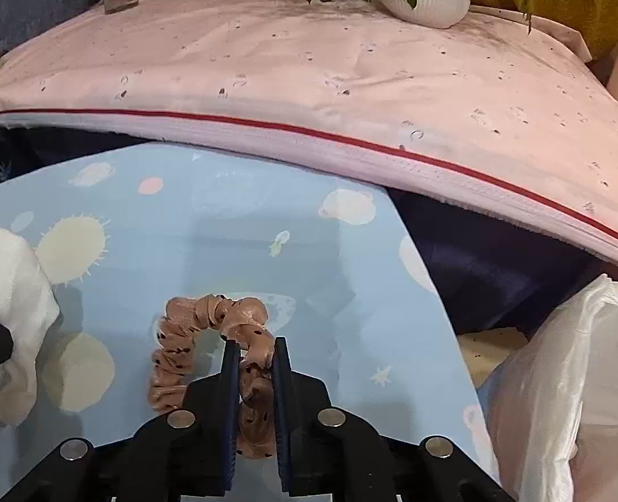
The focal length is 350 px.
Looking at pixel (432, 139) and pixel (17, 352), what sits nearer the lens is pixel (17, 352).
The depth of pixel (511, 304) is 0.538 metres.
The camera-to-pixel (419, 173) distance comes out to 0.222 metres.
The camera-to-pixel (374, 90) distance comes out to 0.266 metres.
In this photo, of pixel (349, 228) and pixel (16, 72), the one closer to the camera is pixel (349, 228).
